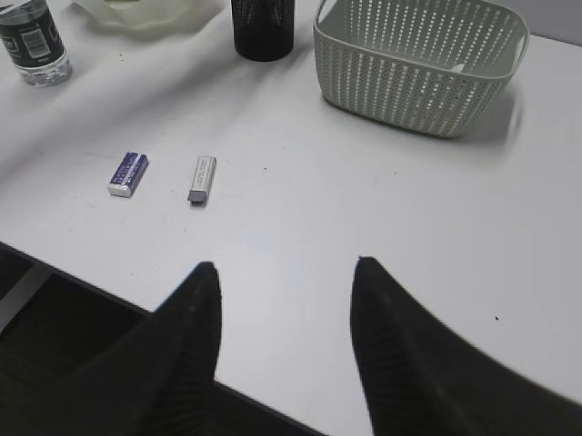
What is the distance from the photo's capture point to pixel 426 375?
0.228 feet

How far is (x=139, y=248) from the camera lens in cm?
38.4

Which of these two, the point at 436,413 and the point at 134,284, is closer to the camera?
the point at 436,413

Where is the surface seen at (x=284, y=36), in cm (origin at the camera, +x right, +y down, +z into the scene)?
(-1.1, -20.0, 54.5)

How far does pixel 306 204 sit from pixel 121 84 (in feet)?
0.89

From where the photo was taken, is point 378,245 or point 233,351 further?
point 378,245

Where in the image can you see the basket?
(419,64)

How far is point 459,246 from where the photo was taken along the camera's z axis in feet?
1.28

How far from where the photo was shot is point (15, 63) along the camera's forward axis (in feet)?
1.61

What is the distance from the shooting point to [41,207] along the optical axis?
409 millimetres

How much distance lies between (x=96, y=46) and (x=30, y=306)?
76.7 centimetres

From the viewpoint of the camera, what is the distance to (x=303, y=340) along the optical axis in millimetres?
336

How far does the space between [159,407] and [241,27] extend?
0.53 metres

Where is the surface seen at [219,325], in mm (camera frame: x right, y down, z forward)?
(-19, 33, 118)

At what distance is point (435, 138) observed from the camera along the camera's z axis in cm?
47.6

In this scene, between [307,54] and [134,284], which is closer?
[134,284]

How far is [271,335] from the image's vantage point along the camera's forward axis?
339mm

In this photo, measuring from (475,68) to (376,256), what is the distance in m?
0.28
